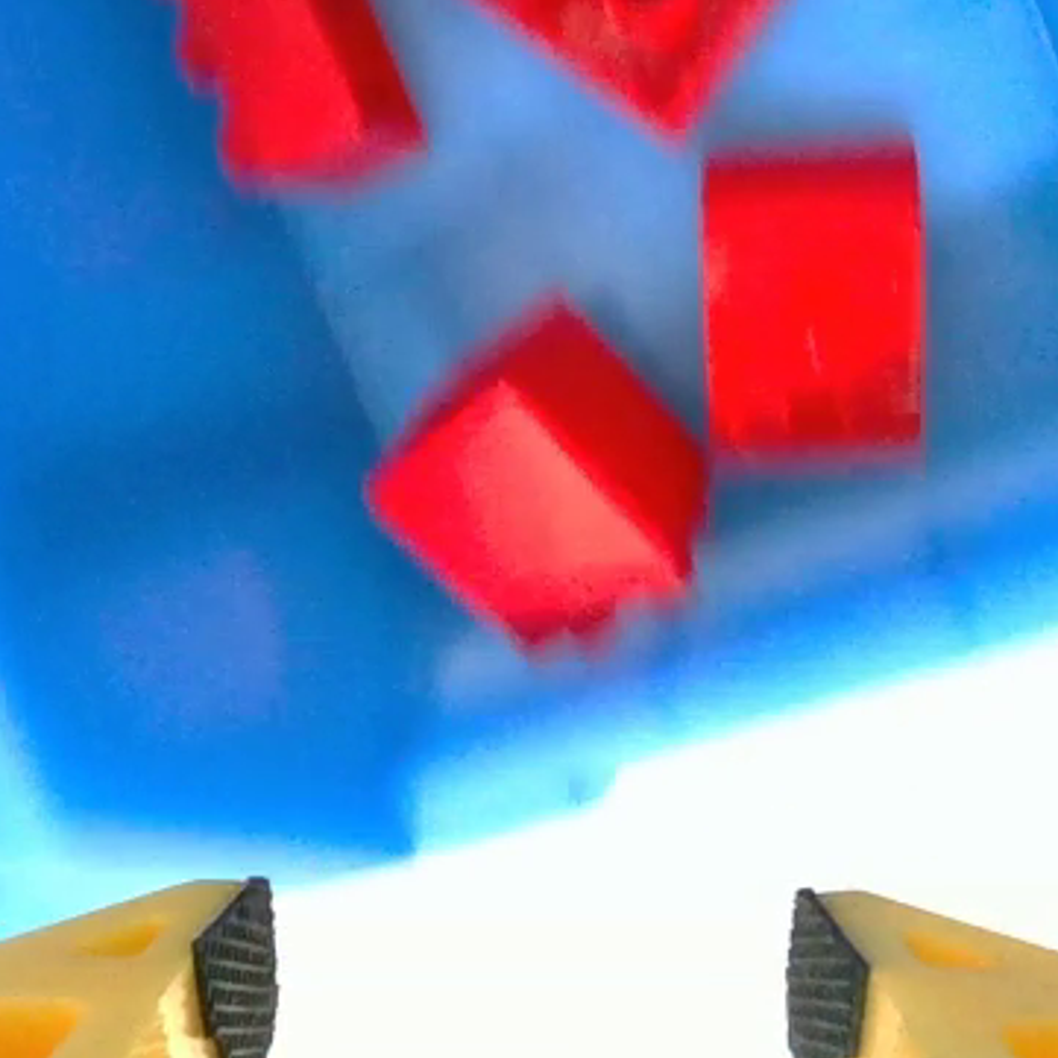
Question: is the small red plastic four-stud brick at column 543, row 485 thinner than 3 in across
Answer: yes

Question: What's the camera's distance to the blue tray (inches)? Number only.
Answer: 5.0

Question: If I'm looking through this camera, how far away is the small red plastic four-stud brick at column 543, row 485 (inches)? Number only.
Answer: 6.6

